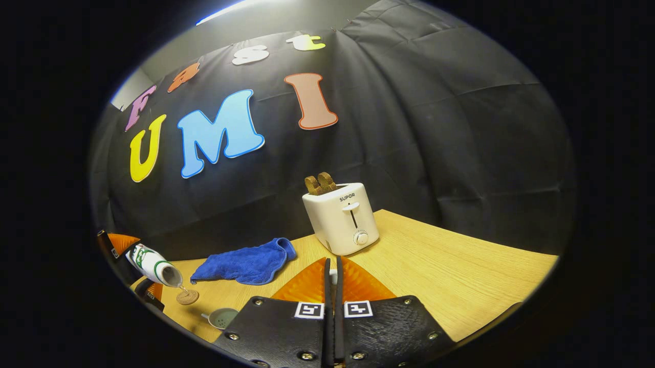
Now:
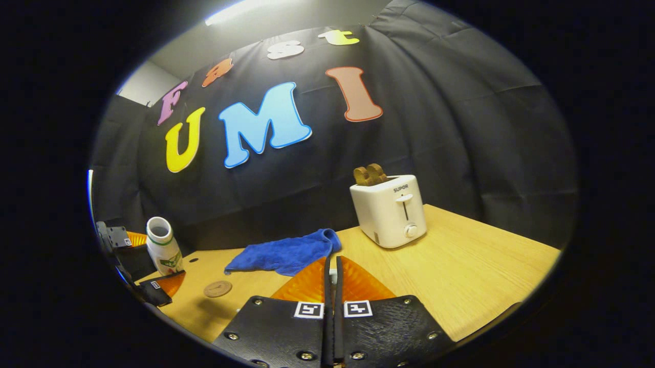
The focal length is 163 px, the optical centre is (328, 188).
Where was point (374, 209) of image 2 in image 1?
[322, 218]
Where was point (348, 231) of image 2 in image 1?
[303, 240]
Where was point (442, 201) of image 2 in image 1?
[398, 205]
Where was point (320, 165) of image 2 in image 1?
[272, 174]
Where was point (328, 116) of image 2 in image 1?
[282, 124]
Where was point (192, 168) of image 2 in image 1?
[152, 178]
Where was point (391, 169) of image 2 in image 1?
[346, 176]
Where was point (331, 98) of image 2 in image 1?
[287, 106]
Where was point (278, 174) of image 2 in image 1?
[232, 184]
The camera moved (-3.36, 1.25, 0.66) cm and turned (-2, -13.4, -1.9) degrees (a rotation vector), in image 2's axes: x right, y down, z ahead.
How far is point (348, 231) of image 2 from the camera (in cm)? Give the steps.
In image 1: (303, 240)
Lens distortion: too large to triangulate
Depth by eye ≈ 55.0 cm
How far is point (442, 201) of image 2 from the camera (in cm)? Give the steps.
In image 1: (398, 205)
Lens distortion: too large to triangulate
Depth by eye ≈ 51.7 cm
